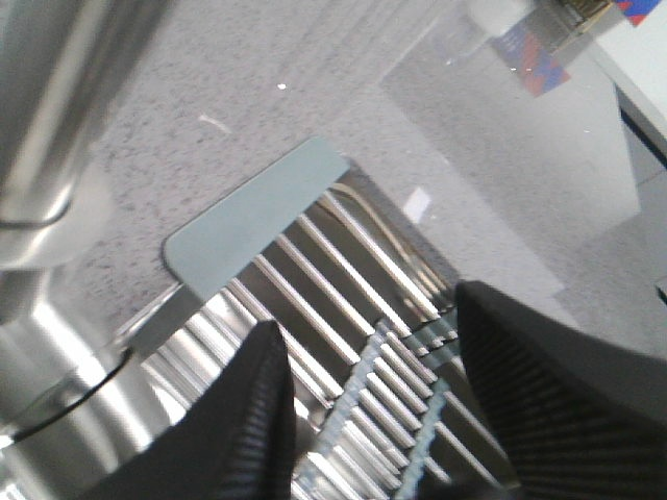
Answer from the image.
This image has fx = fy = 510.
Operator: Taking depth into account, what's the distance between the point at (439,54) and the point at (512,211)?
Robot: 0.244 m
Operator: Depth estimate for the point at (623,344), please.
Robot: 0.564 m
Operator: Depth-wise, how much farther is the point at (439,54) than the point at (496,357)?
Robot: 0.562 m
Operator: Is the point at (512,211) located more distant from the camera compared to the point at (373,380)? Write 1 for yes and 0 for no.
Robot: 1
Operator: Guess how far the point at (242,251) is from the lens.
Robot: 0.275 m
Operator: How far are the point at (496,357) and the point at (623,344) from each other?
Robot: 0.561 m
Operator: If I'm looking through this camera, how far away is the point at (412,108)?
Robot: 0.526 m
